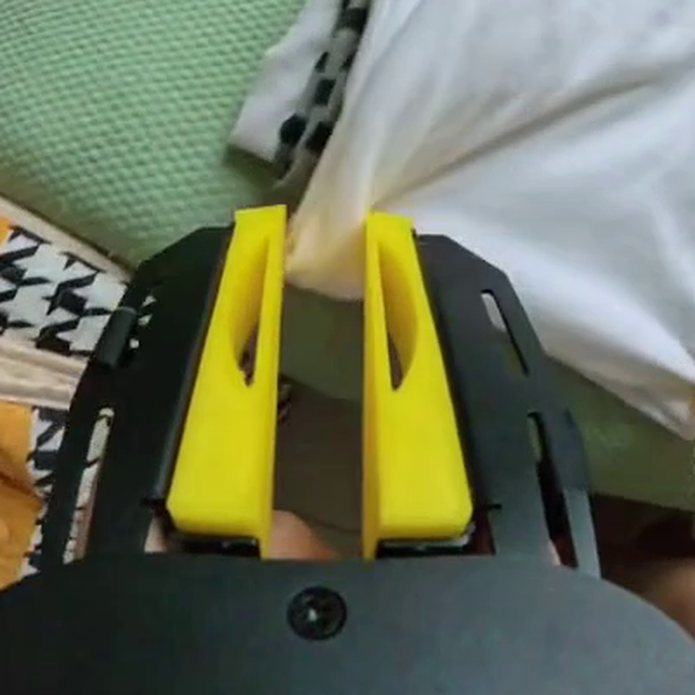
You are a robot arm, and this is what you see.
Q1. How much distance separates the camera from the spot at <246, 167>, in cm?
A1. 25.3 cm

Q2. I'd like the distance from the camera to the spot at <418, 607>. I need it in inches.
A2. 2.2 in

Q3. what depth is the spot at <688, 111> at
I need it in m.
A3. 0.227 m

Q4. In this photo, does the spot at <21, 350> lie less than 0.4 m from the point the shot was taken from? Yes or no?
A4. yes

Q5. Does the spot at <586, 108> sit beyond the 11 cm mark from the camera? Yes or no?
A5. yes

